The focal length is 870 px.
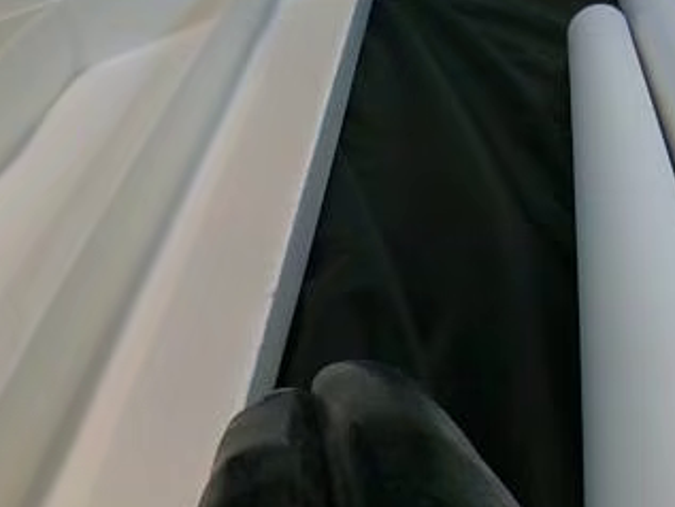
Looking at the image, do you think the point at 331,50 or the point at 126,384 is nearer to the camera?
the point at 126,384

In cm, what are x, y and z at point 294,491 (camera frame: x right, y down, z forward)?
(-0.3, 1.9, 6.9)

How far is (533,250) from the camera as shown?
0.26 m

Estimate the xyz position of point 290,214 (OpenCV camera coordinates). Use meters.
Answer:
(-0.013, -0.011, 0.240)

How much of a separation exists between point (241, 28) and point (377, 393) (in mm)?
271

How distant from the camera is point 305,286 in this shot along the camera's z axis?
242 millimetres

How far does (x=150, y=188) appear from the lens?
241mm

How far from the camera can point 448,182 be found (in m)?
0.29

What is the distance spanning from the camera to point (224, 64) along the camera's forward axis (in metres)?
0.31

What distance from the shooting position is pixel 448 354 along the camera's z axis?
0.22m

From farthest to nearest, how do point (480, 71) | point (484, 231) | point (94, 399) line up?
point (480, 71)
point (484, 231)
point (94, 399)

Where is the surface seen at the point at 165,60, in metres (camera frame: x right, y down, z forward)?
(-0.067, -0.074, 0.334)

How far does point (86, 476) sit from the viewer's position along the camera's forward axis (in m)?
0.17

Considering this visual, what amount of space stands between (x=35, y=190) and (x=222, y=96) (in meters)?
0.07

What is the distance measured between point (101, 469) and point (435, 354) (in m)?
0.09

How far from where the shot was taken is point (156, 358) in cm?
19.5

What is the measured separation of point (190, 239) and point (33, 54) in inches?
4.84

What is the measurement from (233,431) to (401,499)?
22 millimetres

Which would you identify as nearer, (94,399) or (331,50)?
(94,399)

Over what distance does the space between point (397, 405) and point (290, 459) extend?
0.01m

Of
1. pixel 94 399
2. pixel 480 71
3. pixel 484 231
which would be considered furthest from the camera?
pixel 480 71

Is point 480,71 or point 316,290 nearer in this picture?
point 316,290

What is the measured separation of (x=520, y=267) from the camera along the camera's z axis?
0.25 metres
